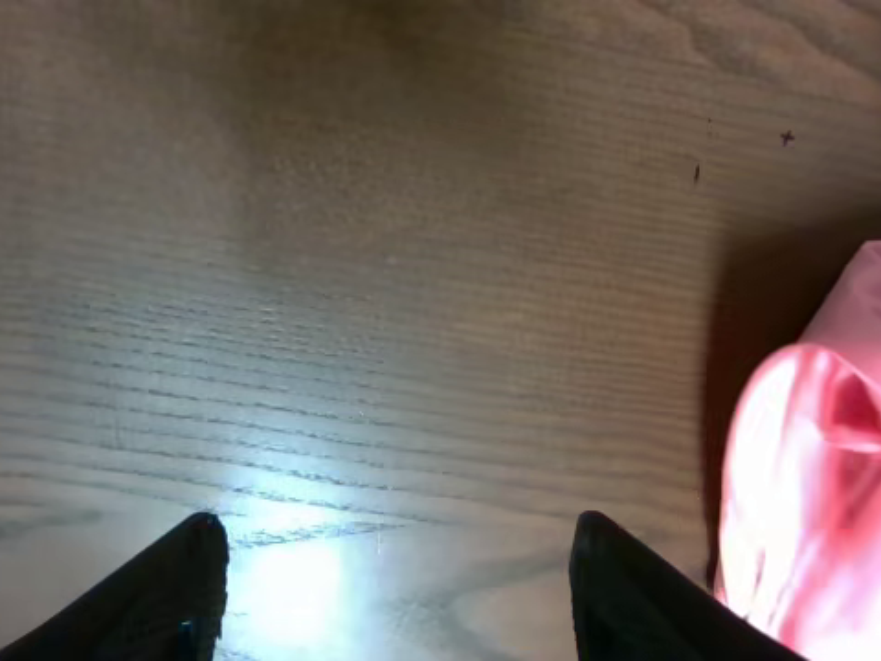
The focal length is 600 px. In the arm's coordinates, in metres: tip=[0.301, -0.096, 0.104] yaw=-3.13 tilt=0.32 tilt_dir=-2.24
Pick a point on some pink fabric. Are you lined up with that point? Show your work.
Pink fabric: at (847, 504)
Where the gripper would land: (316, 362)
Error right in the image ≈ 0.205 m
Error up in the image ≈ -0.060 m
Image right, in the arm's axes = (cos(yaw), sin(yaw)) = (cos(-3.13), sin(-3.13)) = (-1.000, -0.012)
Image up, in the arm's axes = (-sin(yaw), cos(yaw)) = (0.012, -1.000)
Move = error right × image right + error up × image up = 0.205 × (-1.000, -0.012) + (-0.060) × (0.012, -1.000) = (-0.206, 0.058) m
Target = tip + move = (0.301, -0.096) + (-0.206, 0.058) = (0.095, -0.038) m
Length of the move = √((-0.206)² + 0.058²) = 0.214 m
Lined up (within 0.02 m)? 0.214 ≥ 0.02, so no
